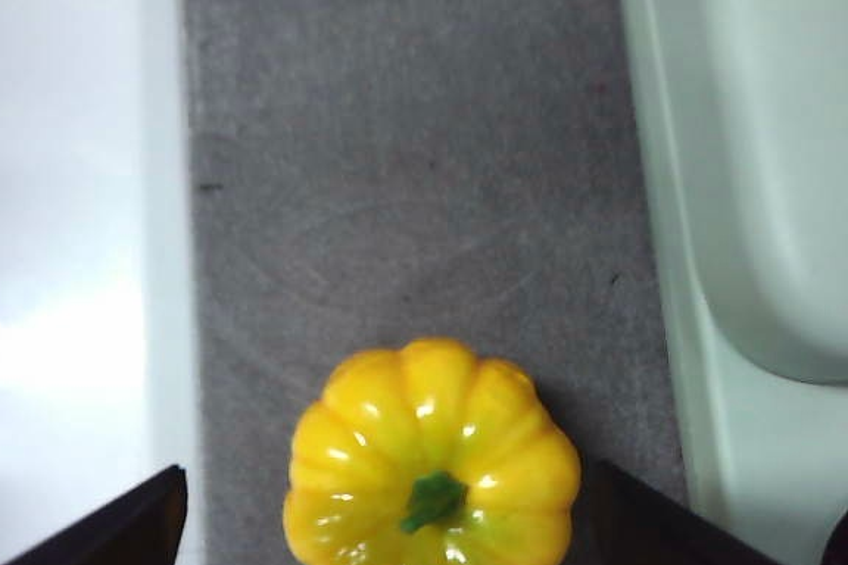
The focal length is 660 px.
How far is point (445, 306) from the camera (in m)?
0.224
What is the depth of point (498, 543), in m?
0.164
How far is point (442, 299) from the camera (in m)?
0.224
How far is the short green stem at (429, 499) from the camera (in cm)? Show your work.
True size ~ 1.1 cm
Edges: (419, 477), (438, 519)
Apparent size = sqrt((438 - 419)**2 + (519 - 477)**2) = 46 px
Depth = focal length * true size / apparent size = 660 * 1.1 / 46 = 15.8 cm
